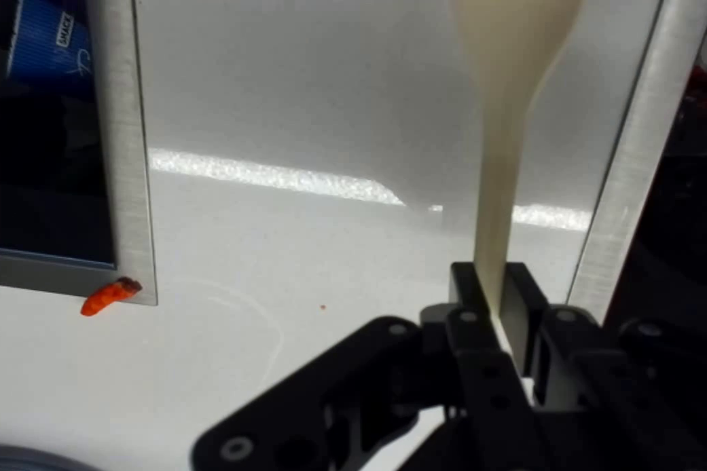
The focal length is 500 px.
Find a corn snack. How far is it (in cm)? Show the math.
Location: (109, 296)
Opposite edges: (80, 310), (137, 281)
Apparent size = √((137 − 80)² + (310 − 281)²) = 64 px
True size ≈ 2.7 cm
Depth = focal length × true size / apparent size = 500 × 2.7 / 64 = 21.1 cm
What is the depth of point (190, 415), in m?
0.25
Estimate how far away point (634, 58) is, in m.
0.17
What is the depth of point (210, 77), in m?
0.19
